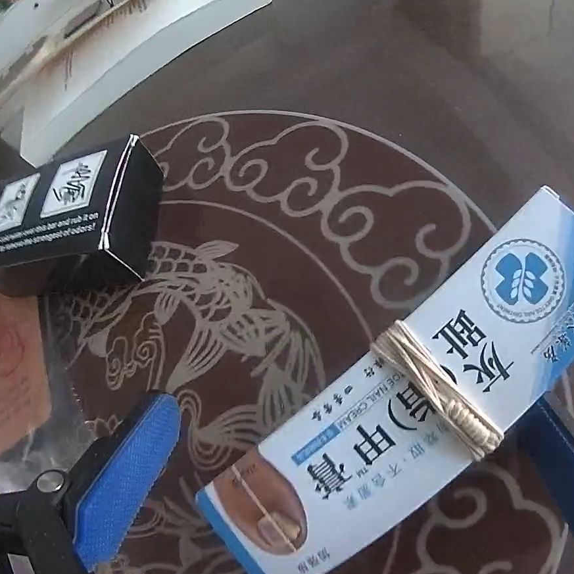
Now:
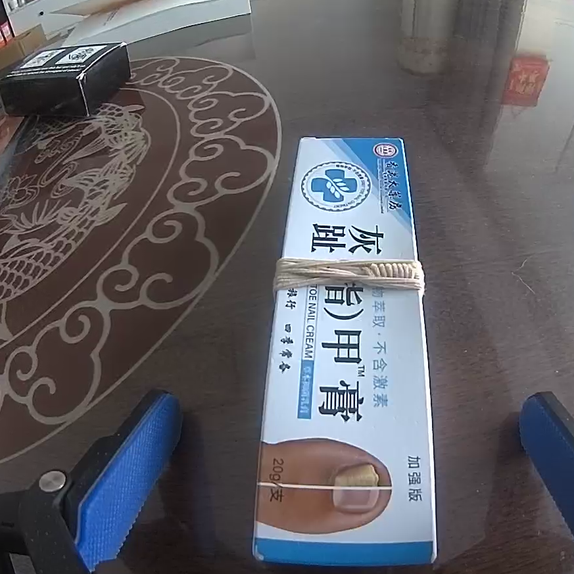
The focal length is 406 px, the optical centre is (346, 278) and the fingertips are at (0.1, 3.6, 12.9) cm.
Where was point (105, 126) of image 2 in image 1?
[192, 301]
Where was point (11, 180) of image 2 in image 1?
[93, 424]
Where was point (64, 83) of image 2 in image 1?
[78, 255]
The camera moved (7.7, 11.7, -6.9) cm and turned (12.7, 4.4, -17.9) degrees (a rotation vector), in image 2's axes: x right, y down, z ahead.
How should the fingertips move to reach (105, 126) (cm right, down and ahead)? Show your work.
In image 1: (192, 301)
Lens distortion: too large to triangulate
Estimated depth ≈ 21.2 cm
Right of the camera ≈ -15.3 cm
Down from the camera ≈ -9.7 cm
Offset = (right, down, depth) - fingertips = (-15.3, -9.7, 21.2) - (0.1, 3.6, 12.9) = (-15.4, -13.3, 8.3) cm
Between the fingers? no
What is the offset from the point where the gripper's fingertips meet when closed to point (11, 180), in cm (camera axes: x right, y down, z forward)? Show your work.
In image 1: (93, 424)
Lens distortion: too large to triangulate
Estimated depth ≈ 18.9 cm
Right of the camera ≈ -21.6 cm
Down from the camera ≈ -6.3 cm
Offset = (right, down, depth) - fingertips = (-21.6, -6.3, 18.9) - (0.1, 3.6, 12.9) = (-21.7, -9.9, 6.0) cm
Between the fingers? no
